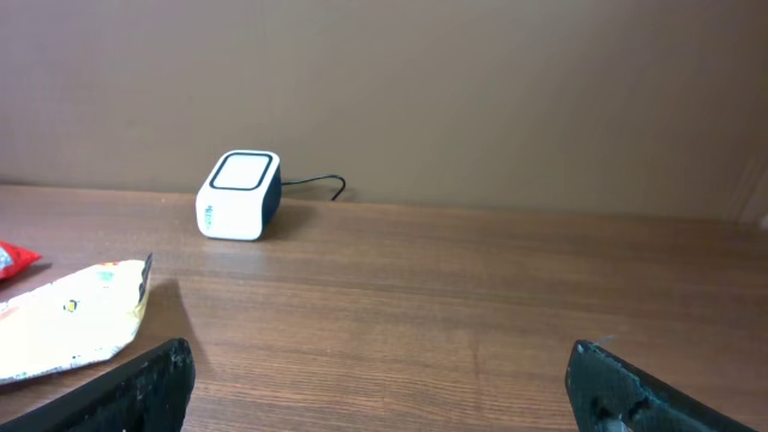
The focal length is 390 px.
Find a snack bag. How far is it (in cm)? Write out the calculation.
Location: (70, 323)
Endpoints: (64, 278), (87, 364)
Span in the image = √((87 - 64)² + (364 - 278)²) = 89 px
Actual span ≈ 7.7 cm
Depth = focal length · actual span / span in the image = 390 · 7.7 / 89 = 33.7 cm
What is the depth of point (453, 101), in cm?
56.7
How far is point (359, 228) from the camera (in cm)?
55.5
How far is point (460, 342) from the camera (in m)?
0.357
